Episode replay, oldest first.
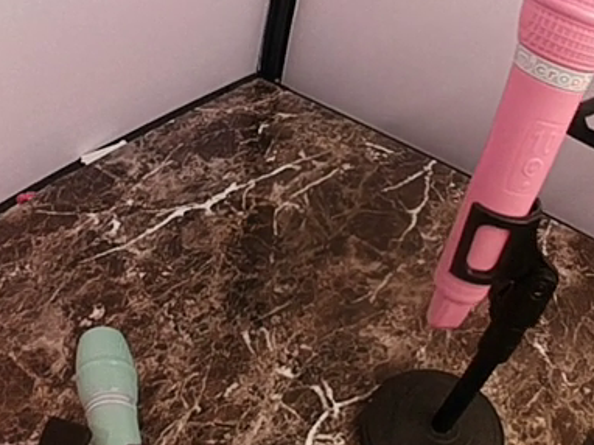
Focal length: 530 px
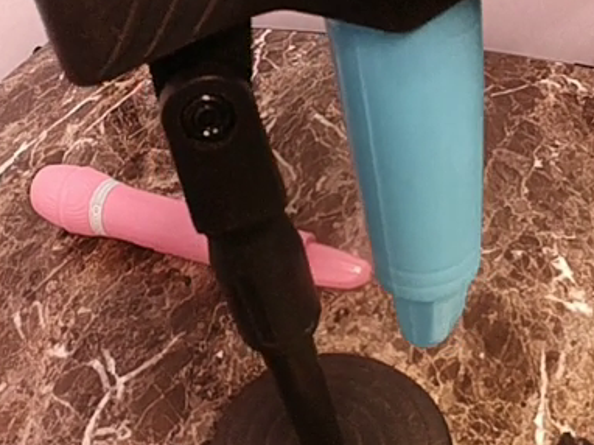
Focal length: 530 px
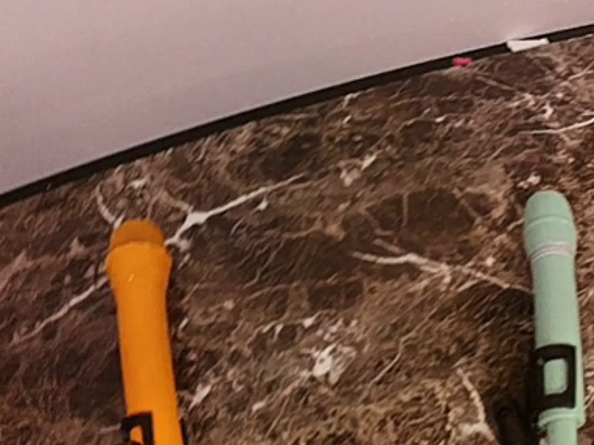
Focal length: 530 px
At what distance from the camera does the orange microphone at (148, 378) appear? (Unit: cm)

32 centimetres

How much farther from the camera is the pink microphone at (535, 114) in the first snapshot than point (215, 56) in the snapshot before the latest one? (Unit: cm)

12 centimetres

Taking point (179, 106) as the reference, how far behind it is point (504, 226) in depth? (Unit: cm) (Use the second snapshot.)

22 centimetres

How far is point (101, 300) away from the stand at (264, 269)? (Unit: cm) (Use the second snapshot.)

23 centimetres

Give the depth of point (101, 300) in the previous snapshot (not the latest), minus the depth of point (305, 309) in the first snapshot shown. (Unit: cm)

-15 centimetres

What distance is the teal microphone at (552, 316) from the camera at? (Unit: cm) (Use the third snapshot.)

34 centimetres

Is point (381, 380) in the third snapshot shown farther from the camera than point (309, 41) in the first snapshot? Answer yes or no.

No

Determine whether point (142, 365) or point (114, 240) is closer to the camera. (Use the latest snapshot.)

Point (142, 365)

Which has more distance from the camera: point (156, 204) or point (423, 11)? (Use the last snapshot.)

Point (423, 11)

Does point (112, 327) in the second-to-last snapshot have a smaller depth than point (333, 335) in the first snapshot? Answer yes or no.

Yes

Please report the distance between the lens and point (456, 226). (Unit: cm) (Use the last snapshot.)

44 centimetres

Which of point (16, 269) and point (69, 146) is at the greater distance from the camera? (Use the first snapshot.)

Point (69, 146)

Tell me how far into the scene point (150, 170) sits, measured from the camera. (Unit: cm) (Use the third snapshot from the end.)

58 centimetres

